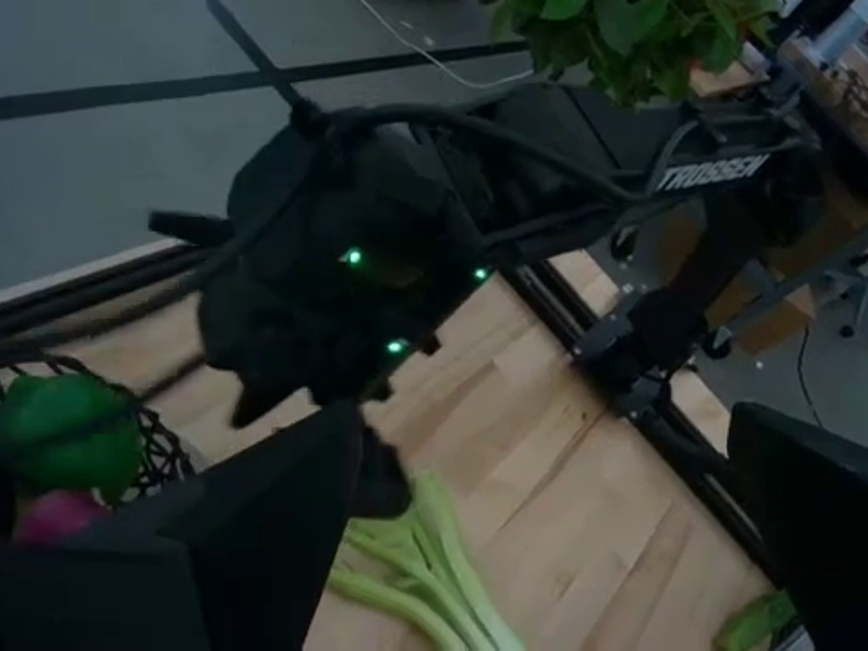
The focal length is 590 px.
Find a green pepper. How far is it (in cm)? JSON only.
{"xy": [49, 431], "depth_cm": 32.4}
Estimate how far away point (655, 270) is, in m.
2.581
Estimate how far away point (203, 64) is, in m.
1.851
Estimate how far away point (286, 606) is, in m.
0.077
